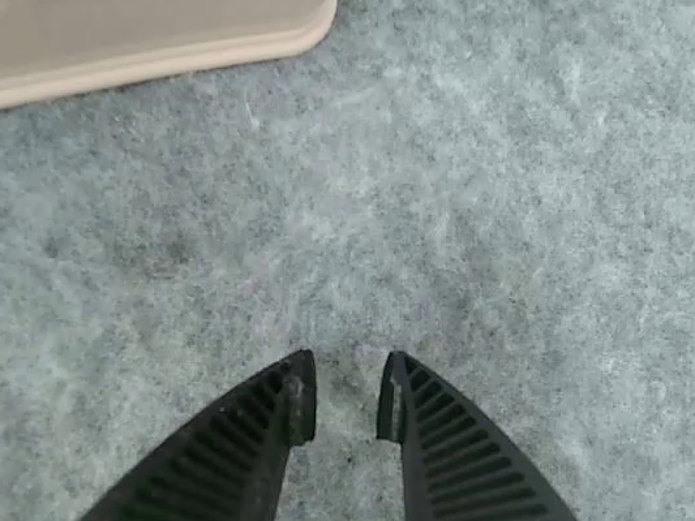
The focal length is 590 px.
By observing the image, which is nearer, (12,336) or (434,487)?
(434,487)

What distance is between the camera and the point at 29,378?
132 millimetres

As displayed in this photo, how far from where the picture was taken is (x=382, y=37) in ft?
0.55

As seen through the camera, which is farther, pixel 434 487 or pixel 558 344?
pixel 558 344

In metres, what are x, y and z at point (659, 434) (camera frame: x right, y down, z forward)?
(0.094, 0.053, 0.175)

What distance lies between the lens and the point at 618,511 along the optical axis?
0.551 ft

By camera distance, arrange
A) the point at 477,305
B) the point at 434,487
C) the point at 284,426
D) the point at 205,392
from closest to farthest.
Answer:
the point at 434,487 < the point at 284,426 < the point at 205,392 < the point at 477,305

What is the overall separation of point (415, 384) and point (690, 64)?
0.16m

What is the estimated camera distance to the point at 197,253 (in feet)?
0.47

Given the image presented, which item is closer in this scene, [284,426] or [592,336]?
[284,426]

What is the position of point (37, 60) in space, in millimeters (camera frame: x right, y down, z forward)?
(-60, -39, 117)

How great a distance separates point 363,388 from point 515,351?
47 millimetres

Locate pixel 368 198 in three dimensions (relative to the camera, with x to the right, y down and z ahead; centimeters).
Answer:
(0.6, -1.7, 15.9)

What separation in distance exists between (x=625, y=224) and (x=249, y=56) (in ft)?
0.40

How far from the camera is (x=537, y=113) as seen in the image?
17.9 cm

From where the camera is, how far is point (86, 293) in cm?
13.7

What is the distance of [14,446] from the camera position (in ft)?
0.42

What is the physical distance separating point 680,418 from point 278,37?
161 millimetres

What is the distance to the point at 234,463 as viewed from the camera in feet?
0.31

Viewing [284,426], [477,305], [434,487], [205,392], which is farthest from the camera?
[477,305]

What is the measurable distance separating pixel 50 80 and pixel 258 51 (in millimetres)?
46

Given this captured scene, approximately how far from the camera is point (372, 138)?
16.2cm

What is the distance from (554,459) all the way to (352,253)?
3.25 inches
